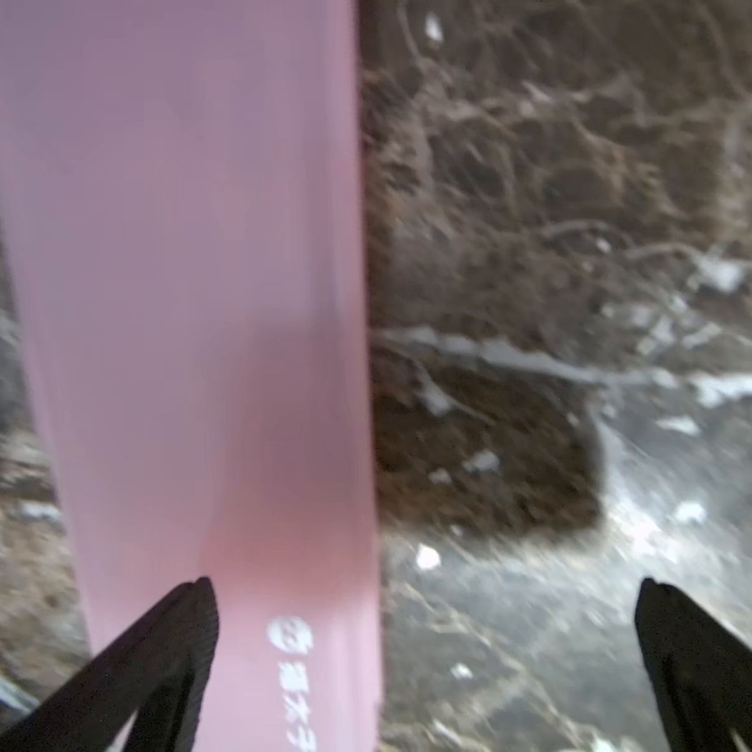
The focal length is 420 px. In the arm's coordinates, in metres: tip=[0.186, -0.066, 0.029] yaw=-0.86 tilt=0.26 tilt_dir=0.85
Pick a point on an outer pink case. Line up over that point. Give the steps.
Outer pink case: at (171, 118)
Spot straight below the gripper: (437, 547)
Offset right in the picture ≈ -0.060 m
Offset up in the picture ≈ 0.102 m
Picture right, in the arm's axes = (cos(yaw), sin(yaw)) = (cos(-0.86), sin(-0.86)) = (0.652, -0.758)
Picture up, in the arm's axes = (-sin(yaw), cos(yaw)) = (0.758, 0.652)
Move = offset right * picture right + offset up * picture up = -0.060 * (0.652, -0.758) + 0.102 * (0.758, 0.652) = (0.038, 0.112) m
Target = tip + move = (0.186, -0.066) + (0.038, 0.112) = (0.224, 0.046) m
Distance to move = sqrt(0.038^2 + 0.112^2) = 0.118 m
Already lined up (within 0.02 m)? 0.118 >= 0.02, so no
